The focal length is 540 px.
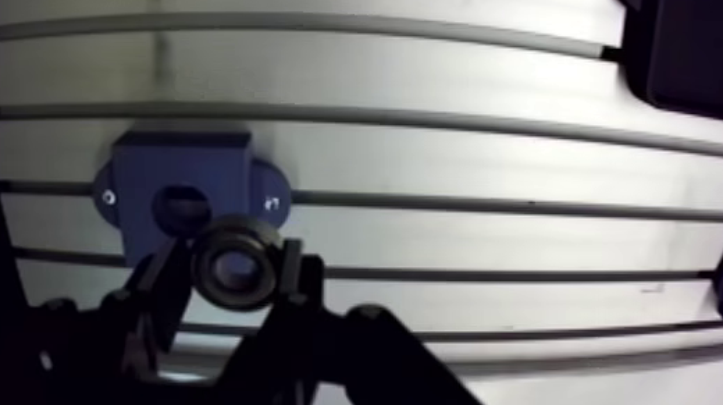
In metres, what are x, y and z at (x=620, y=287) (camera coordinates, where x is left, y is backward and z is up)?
(-0.188, -0.349, -0.060)

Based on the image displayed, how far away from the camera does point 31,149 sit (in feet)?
0.924

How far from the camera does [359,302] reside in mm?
336

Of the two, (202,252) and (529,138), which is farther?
(529,138)

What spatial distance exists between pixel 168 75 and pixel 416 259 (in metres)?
0.182

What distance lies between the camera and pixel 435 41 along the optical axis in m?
0.272

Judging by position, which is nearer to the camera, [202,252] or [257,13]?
[202,252]

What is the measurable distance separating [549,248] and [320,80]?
180 millimetres

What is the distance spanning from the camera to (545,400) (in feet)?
1.235

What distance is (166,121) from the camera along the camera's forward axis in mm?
282

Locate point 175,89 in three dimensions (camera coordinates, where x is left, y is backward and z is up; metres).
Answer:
(0.101, -0.274, 0.062)

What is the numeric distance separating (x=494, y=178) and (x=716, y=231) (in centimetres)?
19.5

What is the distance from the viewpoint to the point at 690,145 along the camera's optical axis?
12.27 inches

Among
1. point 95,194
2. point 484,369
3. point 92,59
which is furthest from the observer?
point 484,369

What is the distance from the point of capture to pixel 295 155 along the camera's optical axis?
29.5 centimetres

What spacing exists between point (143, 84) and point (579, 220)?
0.275m

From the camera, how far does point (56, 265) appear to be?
1.034ft

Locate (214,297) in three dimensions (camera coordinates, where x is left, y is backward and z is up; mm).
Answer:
(50, -175, -32)

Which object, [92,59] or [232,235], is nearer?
[232,235]

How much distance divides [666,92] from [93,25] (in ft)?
1.116

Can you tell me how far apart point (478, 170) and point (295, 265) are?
6.96 inches

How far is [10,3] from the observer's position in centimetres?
24.3

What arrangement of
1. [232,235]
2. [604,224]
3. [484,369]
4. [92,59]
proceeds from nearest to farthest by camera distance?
1. [232,235]
2. [92,59]
3. [604,224]
4. [484,369]
